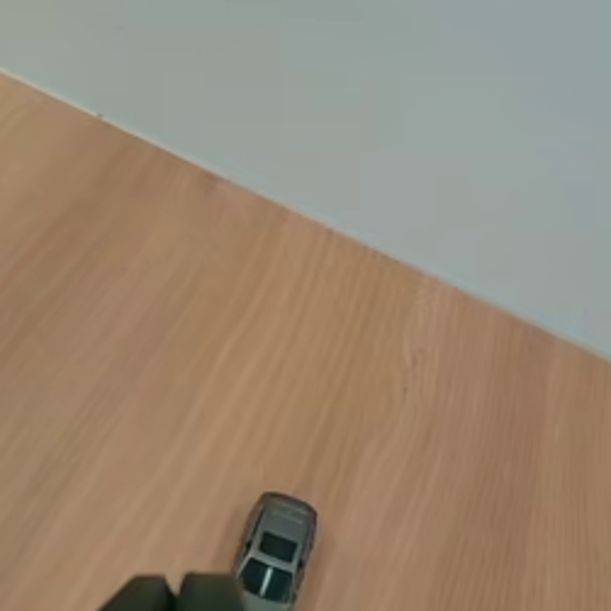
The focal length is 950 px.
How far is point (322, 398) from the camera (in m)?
0.44
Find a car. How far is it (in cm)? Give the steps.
Pixel: (278, 529)
Opposite edges: (237, 561), (303, 580)
Span in pixels = sqrt((303 - 237)**2 + (580 - 561)**2) = 69 px
Real span ~ 2.5 cm
Distance = focal length * real span / span in pixels = 950 * 2.5 / 69 = 34.4 cm
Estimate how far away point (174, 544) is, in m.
0.36
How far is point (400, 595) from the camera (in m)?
0.38
